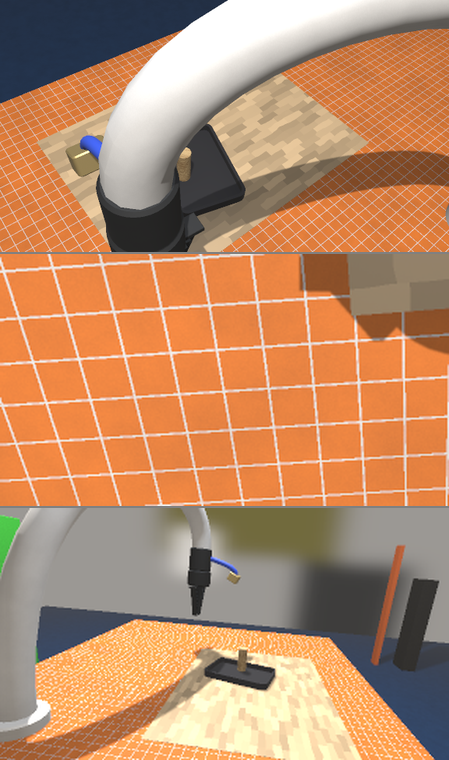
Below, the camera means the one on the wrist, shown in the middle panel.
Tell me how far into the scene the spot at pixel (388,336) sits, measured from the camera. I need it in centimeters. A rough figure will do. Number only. 22
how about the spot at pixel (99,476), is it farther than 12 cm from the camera yes
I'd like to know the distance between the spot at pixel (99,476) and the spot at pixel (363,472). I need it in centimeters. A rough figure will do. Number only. 11
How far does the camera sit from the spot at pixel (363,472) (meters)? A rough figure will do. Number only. 0.24
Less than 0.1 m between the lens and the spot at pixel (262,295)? no
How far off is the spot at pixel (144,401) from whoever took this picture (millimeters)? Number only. 245
